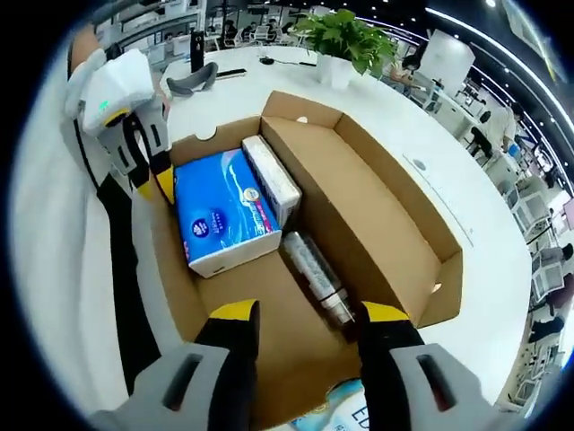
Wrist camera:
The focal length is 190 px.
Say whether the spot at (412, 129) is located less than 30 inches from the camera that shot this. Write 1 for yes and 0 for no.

1

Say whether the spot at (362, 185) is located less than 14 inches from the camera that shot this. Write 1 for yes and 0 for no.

1

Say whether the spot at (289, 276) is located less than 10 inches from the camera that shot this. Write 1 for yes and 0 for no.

1

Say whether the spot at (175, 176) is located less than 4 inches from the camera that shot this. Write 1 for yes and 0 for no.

0

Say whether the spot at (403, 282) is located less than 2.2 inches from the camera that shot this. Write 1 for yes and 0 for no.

0

